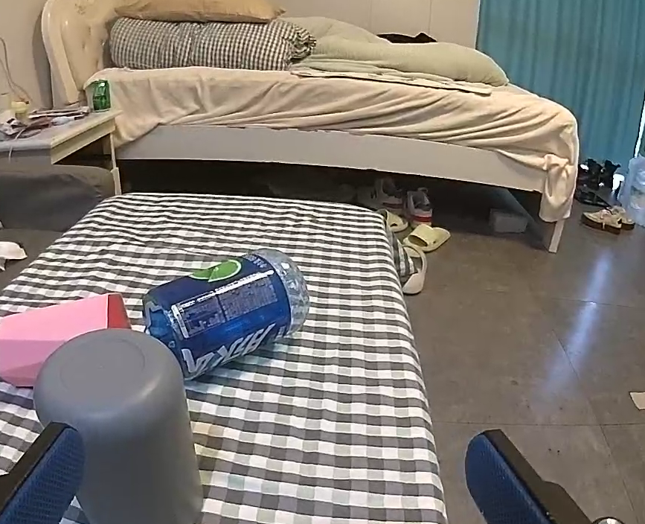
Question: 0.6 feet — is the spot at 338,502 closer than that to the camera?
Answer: no

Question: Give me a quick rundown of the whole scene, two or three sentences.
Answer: A bedroom seen from between two blue gripper fingers, with a black and white checked surface in front holding a grey rounded cylinder, a pink angular object and a plastic bottle with a blue label lying on its side. Behind it is a bed with a cream cover, a pillow and a pale green blanket. Shoes and slippers are on the grey tiled floor, and a teal curtain hangs at the right.

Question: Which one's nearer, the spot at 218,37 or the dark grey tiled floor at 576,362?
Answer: That would be the dark grey tiled floor at 576,362.

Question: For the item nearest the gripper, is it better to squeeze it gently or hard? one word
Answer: Gently

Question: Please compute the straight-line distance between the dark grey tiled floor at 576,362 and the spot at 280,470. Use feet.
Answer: Approximately 3.9 feet.

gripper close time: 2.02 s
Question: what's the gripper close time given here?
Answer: The gripper close time is 2.02 s.

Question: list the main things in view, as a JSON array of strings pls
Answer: ["grey rounded cylinder", "pink angular object", "plastic bottle with blue label", "checked cloth", "bed", "pillow", "pale green blanket", "green can", "bedside table", "shoes and slippers", "teal curtain"]

